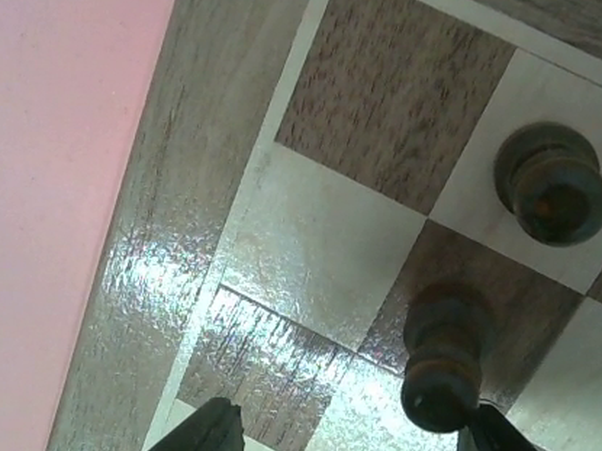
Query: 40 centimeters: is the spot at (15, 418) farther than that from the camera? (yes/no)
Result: No
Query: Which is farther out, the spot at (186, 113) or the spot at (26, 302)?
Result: spot at (26, 302)
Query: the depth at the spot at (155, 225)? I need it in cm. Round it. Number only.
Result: 11
